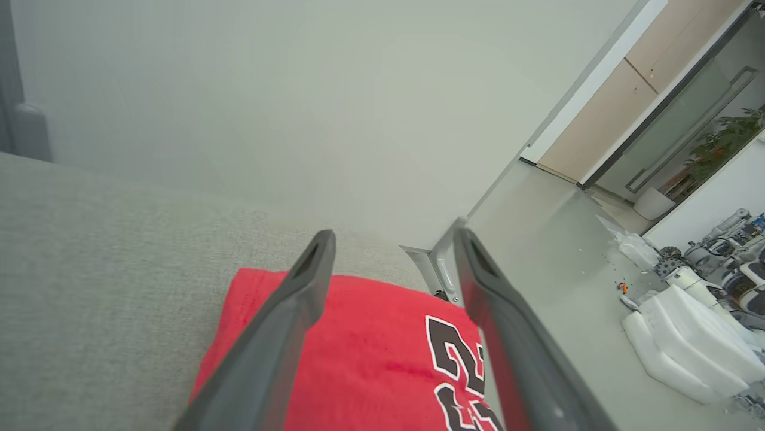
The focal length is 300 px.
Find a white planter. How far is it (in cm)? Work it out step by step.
Position in the image: (652, 203)
Opposite edges: (644, 217), (663, 193)
Span in the image = √((663 - 644)² + (217 - 193)²) = 31 px
True span ≈ 32.4 cm
Distance = focal length · true span / span in the image = 300 · 32.4 / 31 = 313.5 cm
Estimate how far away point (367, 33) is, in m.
0.520
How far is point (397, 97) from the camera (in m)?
0.610
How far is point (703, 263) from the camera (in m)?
2.268
